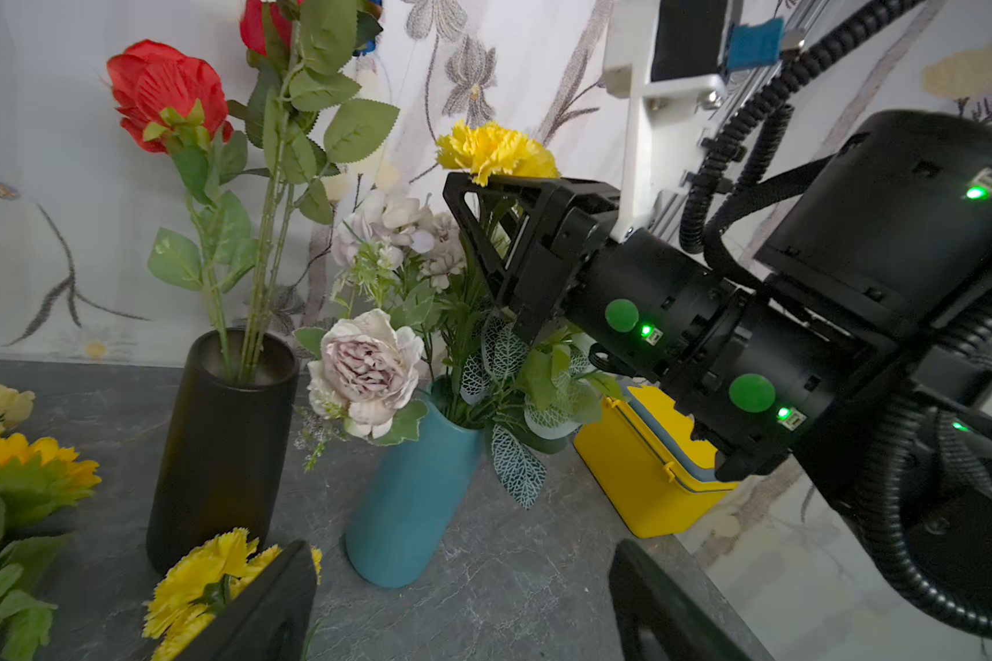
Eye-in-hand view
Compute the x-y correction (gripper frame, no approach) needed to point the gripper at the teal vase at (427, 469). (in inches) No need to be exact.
left 1, down 6
